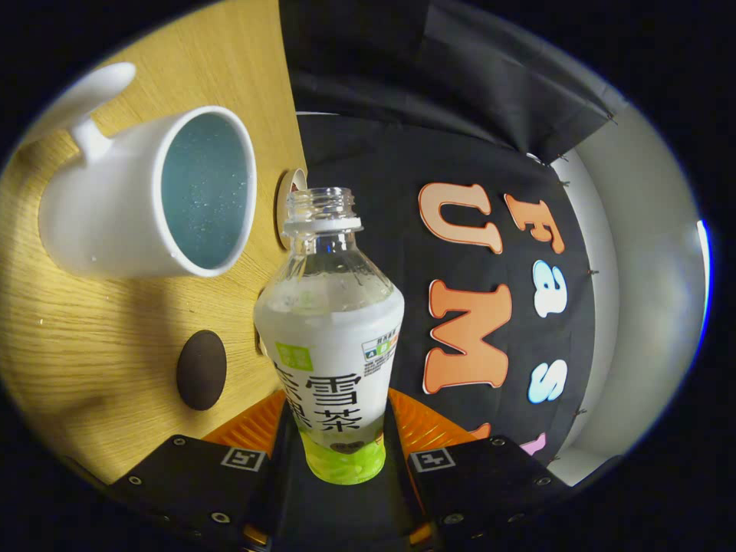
Find the distance between the bottle at [330, 330] and the camera. 2.8in
How far off is the surface at [471, 326] from the cup at [148, 196]? 29.1in
depth from camera for the cup at [148, 196] 1.5in
From this vantage point, how far off is the surface at [217, 388]? 7.9in
closest to cam between the surface at [418, 182] and the surface at [303, 258]? the surface at [303, 258]
From where the camera sits, does the surface at [471, 326] lie nearer than the surface at [318, 386]? Reply YES or NO. NO
Ranking the surface at [492, 370] and the surface at [323, 292] by distance from the camera, which comes out farther? the surface at [492, 370]
